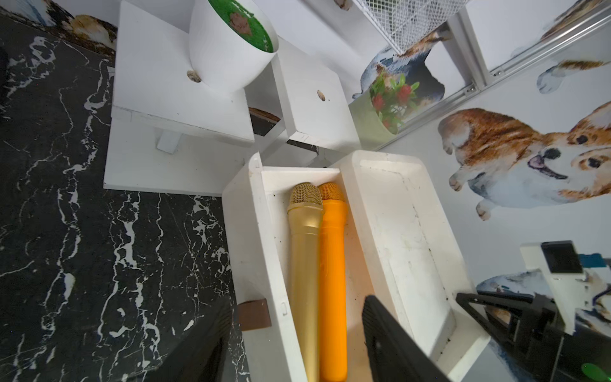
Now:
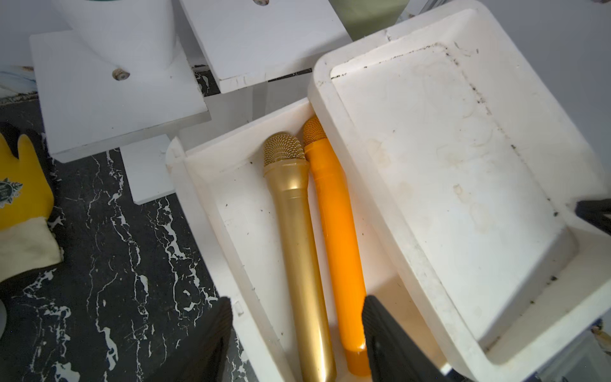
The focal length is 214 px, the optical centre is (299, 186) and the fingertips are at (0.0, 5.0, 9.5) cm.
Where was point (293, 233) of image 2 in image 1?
[306, 263]
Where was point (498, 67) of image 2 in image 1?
[428, 201]
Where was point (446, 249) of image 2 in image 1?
[405, 301]
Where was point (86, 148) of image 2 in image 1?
[148, 117]
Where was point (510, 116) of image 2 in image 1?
[430, 231]
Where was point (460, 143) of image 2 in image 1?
[410, 236]
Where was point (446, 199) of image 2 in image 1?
[405, 268]
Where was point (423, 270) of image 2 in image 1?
[400, 309]
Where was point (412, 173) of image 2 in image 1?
[391, 244]
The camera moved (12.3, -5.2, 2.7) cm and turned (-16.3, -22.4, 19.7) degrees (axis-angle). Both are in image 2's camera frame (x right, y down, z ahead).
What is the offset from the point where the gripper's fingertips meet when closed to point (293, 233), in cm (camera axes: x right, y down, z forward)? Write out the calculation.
Same point in image 1: (306, 263)
Lens distortion: small
With the camera's turn undone = (306, 263) rotated by (16.3, 22.4, -19.7) degrees = (409, 182)
Shift in x = 409 - 293 = 116 px
Pixels from centre = 409 - 299 = 110 px
Depth = (focal length * move right - pixels from centre * move ahead) / shift = (214 * 12.3 - 110 * 2.7) / 116 = (2632.2 - 297) / 116 = 2335.2 / 116 = 20.1 cm
Right of the camera ≈ -0.5 cm
Down from the camera ≈ 4.1 cm
From the fingertips = (right, down, depth) - fingertips = (-0.5, 4.1, 20.1) - (0.0, 5.0, 9.5) = (-0.5, -0.9, 10.6) cm
Would closing now pinch that exact spot? no
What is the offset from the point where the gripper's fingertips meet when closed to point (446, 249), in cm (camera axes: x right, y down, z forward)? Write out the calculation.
Same point in image 1: (405, 301)
Lens distortion: small
With the camera's turn undone = (405, 301) rotated by (16.3, 22.4, -19.7) degrees = (558, 191)
Shift in x = 558 - 446 = 112 px
Pixels from centre = 558 - 299 = 259 px
Depth = (focal length * move right - pixels from centre * move ahead) / shift = (214 * 12.3 - 259 * 2.7) / 112 = (2632.2 - 699.3) / 112 = 1932.9 / 112 = 17.3 cm
Right of the camera ≈ 12.0 cm
Down from the camera ≈ 4.7 cm
From the fingertips = (right, down, depth) - fingertips = (12.0, 4.7, 17.3) - (0.0, 5.0, 9.5) = (12.0, -0.3, 7.8) cm
Would closing now pinch that exact spot? no
